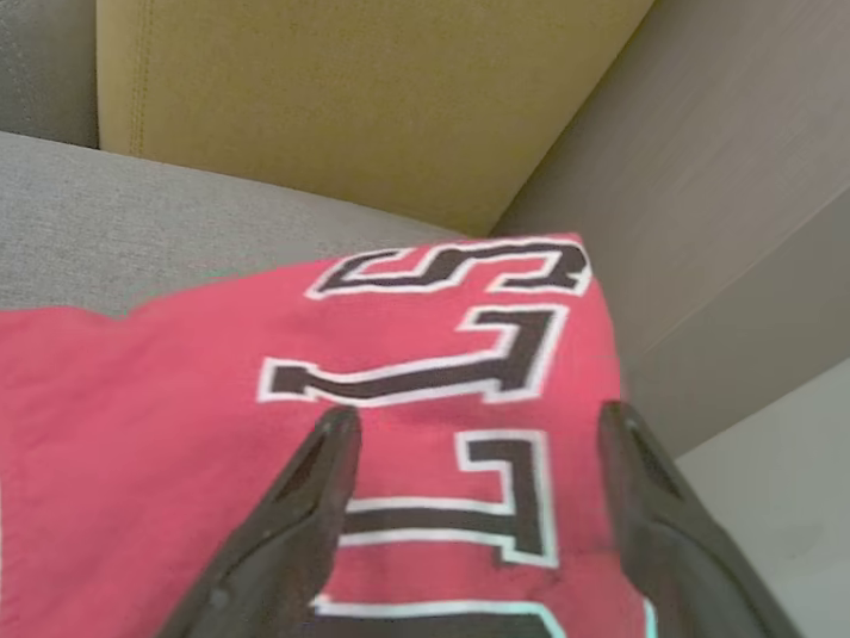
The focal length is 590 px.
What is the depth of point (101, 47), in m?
0.360
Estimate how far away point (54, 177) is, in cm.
25.2
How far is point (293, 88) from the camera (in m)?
0.346
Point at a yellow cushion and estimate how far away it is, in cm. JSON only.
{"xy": [358, 44], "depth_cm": 33.1}
